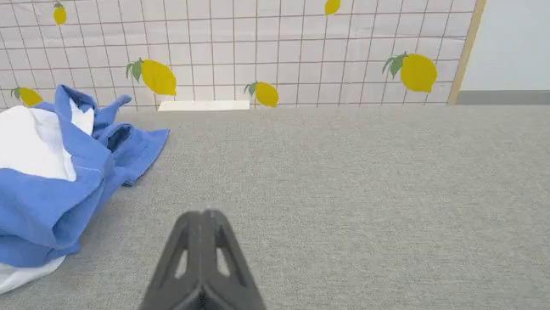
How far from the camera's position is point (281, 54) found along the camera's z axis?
3.208 feet

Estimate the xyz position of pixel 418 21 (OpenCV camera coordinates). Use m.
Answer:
(0.290, -0.275, 0.962)

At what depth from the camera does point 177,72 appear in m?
0.979

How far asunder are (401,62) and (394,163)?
0.667 m

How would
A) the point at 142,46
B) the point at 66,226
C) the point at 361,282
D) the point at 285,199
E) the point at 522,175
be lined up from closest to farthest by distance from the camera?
1. the point at 66,226
2. the point at 361,282
3. the point at 285,199
4. the point at 522,175
5. the point at 142,46

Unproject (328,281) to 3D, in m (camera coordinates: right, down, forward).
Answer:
(0.034, 0.082, 0.276)

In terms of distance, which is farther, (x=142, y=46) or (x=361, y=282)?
(x=142, y=46)

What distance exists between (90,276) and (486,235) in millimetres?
280

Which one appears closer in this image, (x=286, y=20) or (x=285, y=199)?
(x=285, y=199)

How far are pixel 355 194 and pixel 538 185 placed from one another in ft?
0.479

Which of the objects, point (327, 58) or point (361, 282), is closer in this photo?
point (361, 282)

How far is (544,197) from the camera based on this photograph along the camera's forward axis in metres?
0.358

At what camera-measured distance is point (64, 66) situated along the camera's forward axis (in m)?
0.943

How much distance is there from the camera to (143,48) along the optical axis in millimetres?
940

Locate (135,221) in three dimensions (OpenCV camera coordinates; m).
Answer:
(-0.111, 0.052, 0.315)

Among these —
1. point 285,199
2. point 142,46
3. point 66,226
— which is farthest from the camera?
point 142,46

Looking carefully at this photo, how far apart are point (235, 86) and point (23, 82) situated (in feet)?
1.743

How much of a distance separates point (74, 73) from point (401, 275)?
920mm

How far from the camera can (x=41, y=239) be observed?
21.9 centimetres

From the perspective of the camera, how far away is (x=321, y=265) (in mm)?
287

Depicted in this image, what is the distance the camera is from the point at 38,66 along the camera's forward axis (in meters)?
0.937

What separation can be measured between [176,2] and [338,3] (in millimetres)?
336

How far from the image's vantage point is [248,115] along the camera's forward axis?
492 mm
